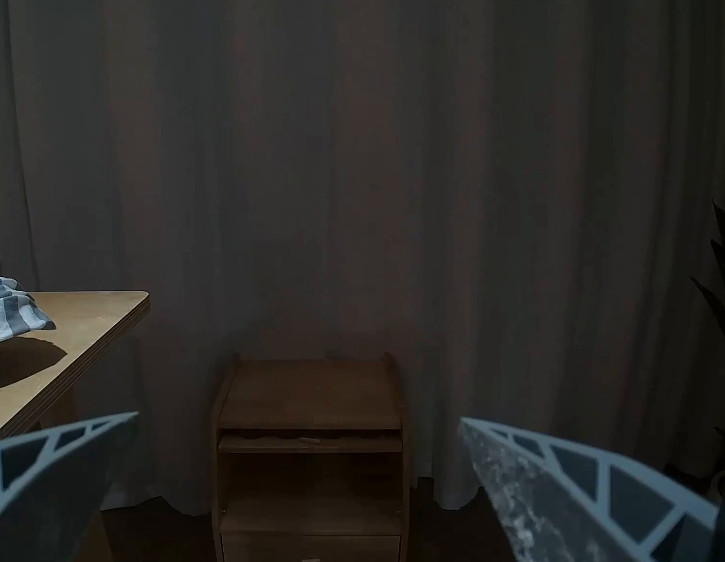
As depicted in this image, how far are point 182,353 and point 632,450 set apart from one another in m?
1.191

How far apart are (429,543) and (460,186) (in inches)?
32.91

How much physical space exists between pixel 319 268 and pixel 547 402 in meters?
0.637

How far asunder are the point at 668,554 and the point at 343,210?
3.299 ft

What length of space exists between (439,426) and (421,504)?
0.767 ft

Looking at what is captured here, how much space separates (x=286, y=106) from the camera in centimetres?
98.2

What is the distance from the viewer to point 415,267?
3.603 ft

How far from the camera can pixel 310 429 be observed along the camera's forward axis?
3.112 ft

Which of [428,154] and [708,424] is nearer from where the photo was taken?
[428,154]

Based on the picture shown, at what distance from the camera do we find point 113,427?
9.0 centimetres

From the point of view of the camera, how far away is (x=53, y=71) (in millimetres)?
883

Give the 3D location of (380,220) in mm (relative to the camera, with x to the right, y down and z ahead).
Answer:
(43, -134, 1062)

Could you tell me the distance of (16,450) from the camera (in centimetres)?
7.1

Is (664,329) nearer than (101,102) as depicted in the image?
No

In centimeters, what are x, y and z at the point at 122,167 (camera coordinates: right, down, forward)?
(-50.9, -24.6, 94.9)

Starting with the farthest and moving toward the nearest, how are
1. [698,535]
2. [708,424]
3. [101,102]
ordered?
1. [708,424]
2. [101,102]
3. [698,535]

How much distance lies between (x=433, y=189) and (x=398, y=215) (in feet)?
0.300

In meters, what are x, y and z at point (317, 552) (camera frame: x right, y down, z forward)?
(-0.084, 0.568, 0.945)

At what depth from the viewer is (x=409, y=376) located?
1.182 meters

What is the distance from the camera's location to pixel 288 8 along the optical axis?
36.27 inches

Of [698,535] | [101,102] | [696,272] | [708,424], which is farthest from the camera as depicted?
[708,424]

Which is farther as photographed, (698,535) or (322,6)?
(322,6)

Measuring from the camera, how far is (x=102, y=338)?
15.28 inches
